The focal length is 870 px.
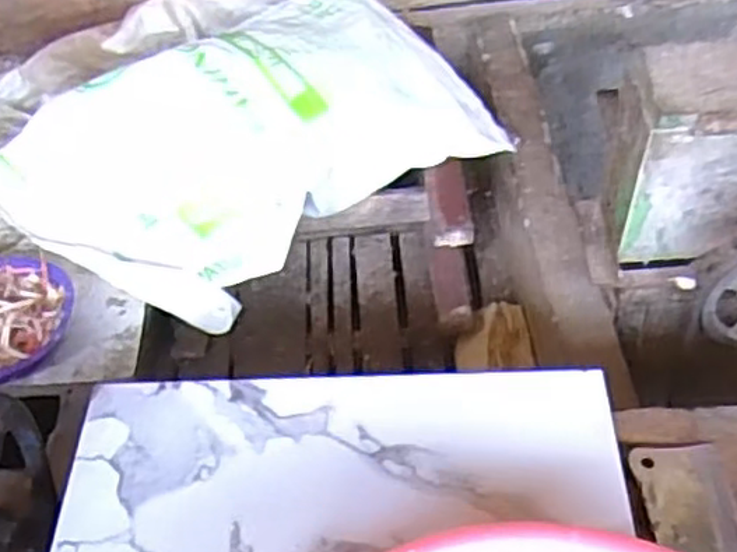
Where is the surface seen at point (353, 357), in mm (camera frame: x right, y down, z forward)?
(-24, 126, 1341)

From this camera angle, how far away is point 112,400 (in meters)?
0.827

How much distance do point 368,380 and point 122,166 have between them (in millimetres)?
574

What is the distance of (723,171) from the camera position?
1.064 meters

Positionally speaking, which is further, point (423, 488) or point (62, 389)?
point (62, 389)

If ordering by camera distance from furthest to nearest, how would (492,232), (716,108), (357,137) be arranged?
(492,232) > (357,137) > (716,108)

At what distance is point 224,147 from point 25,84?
1.769 feet

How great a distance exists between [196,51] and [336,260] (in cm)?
43.6

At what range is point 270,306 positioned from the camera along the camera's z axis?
1418 mm

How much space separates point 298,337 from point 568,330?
439 millimetres

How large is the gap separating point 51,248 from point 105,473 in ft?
1.722

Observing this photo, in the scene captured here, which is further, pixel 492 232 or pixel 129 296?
pixel 492 232

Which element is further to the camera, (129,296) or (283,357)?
(283,357)

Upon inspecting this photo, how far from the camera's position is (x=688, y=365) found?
121.1 centimetres

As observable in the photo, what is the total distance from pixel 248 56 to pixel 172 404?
59.5 cm

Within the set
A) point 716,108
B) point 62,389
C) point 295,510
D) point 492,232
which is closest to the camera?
point 295,510

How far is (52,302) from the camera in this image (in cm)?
112.2

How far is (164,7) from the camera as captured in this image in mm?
1641

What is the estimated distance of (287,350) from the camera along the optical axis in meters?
1.362

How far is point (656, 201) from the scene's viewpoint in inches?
42.87

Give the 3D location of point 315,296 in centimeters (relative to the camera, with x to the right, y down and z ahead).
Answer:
(-8.8, 3.5, 143.5)

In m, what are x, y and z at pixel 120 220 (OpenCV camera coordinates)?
(-0.349, -0.079, 1.213)

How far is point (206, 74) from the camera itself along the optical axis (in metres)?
1.214
